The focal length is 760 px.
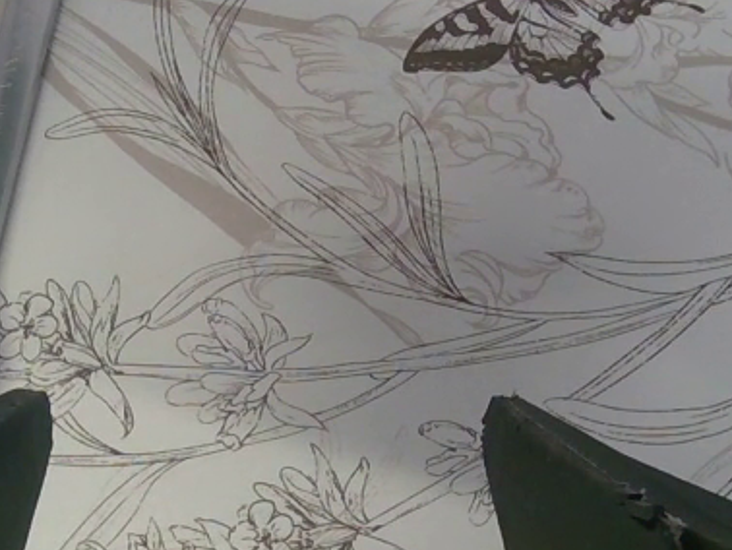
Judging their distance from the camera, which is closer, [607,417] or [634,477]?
[634,477]

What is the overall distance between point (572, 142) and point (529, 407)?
127 millimetres

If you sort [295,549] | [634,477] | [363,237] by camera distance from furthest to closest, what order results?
[363,237], [295,549], [634,477]

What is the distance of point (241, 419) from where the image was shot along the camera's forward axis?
0.23 m

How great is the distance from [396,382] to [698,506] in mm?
136

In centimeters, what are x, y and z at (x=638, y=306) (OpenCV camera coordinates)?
(7.9, 1.0, 23.2)

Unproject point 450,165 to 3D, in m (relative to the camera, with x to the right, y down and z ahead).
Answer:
(0.026, -0.034, 0.244)

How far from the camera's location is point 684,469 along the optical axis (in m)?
0.22

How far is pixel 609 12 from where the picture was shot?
255 mm

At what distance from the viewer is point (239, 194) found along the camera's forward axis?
243mm

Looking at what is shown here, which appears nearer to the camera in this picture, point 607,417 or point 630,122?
point 607,417

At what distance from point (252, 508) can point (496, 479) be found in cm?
9.9

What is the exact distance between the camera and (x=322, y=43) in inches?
10.02

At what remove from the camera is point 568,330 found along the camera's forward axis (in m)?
0.23

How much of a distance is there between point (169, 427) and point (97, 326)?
40 millimetres

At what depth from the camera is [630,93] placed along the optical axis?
248 mm

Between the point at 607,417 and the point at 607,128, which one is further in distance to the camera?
the point at 607,128

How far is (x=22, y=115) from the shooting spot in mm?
246

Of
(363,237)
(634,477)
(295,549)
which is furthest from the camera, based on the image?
(363,237)

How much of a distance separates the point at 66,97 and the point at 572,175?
0.17 metres

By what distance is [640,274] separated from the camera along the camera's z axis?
235 millimetres

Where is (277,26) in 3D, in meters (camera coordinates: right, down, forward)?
(-0.030, -0.083, 0.256)

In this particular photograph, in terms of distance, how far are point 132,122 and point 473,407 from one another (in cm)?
14.3
